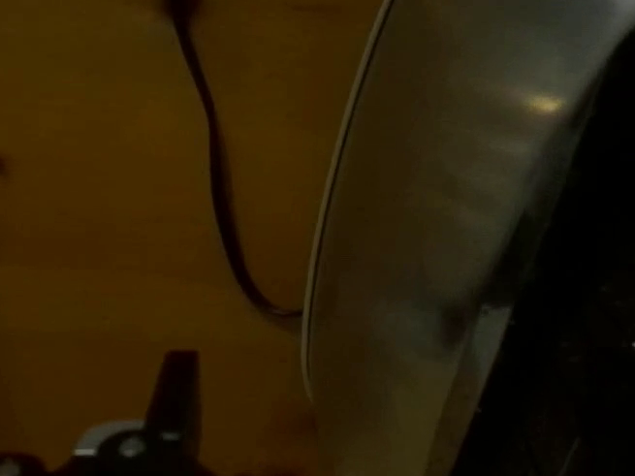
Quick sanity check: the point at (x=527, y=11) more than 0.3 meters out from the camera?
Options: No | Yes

No

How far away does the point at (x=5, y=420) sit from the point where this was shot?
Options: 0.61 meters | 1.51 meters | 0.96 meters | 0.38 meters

0.38 meters

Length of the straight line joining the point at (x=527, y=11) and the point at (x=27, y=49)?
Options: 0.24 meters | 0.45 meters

0.24 meters

